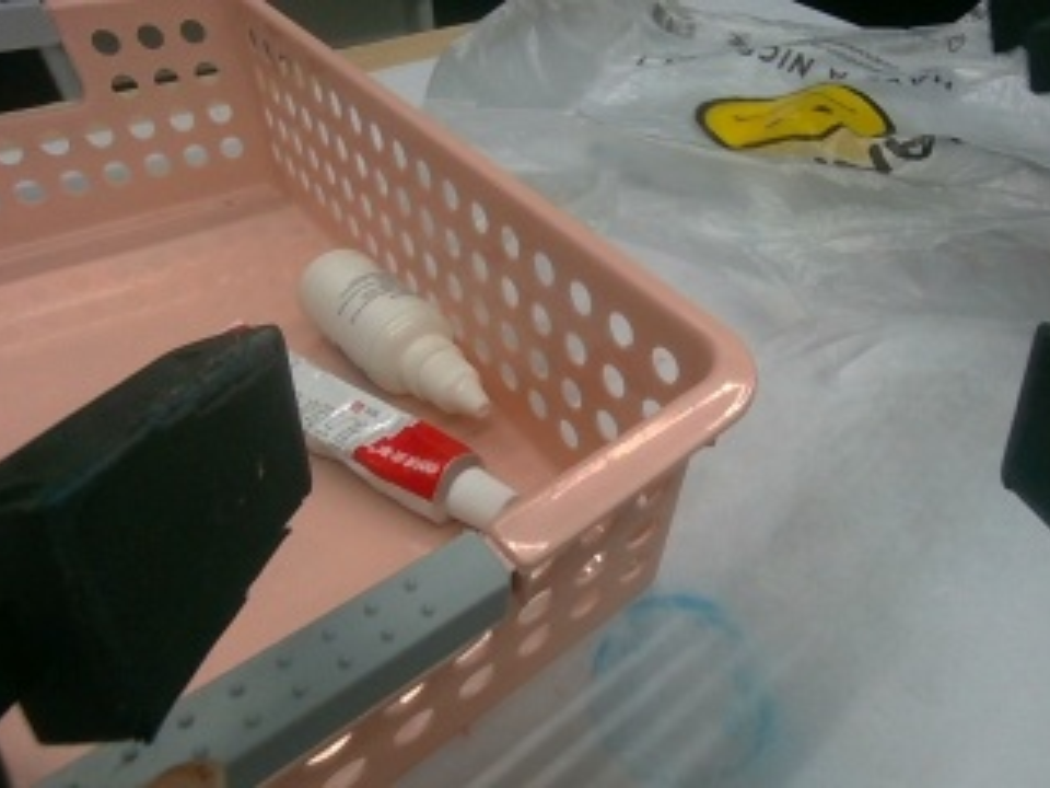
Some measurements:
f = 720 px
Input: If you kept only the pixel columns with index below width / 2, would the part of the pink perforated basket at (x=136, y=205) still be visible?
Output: yes
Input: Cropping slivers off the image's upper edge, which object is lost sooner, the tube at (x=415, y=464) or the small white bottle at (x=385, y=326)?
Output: the small white bottle
